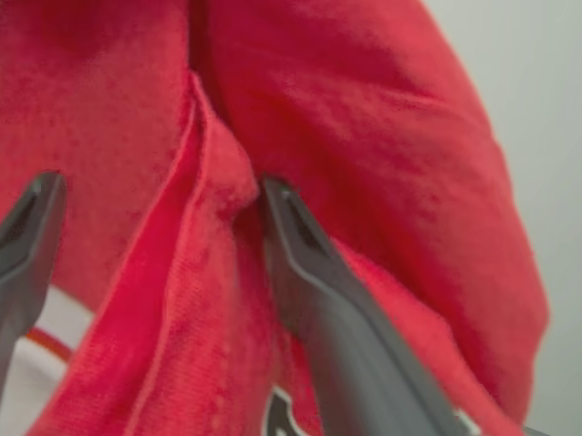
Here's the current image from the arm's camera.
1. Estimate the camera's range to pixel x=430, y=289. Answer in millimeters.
around 107 mm
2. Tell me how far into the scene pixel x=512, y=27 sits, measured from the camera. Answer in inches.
around 21.1 in
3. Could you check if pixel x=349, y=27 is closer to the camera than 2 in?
nope
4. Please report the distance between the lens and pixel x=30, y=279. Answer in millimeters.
around 79 mm
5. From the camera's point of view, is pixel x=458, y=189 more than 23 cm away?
nope
